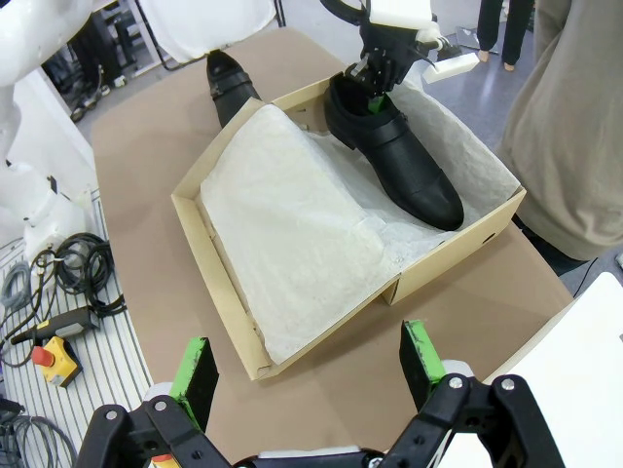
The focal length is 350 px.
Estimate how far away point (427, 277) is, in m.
0.440
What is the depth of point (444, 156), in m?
0.492
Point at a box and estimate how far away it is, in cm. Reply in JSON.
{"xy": [302, 104], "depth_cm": 53.3}
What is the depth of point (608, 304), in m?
0.290
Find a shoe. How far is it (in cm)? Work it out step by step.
Position in the image: (410, 175)
Edge pixels: (375, 171), (414, 135)
Span in the image = sqrt((414 - 375)^2 + (171 - 135)^2) = 53 px
Physical span: about 7.2 cm
Distance = focal length * physical span / span in the image = 350 * 7.2 / 53 = 47.5 cm
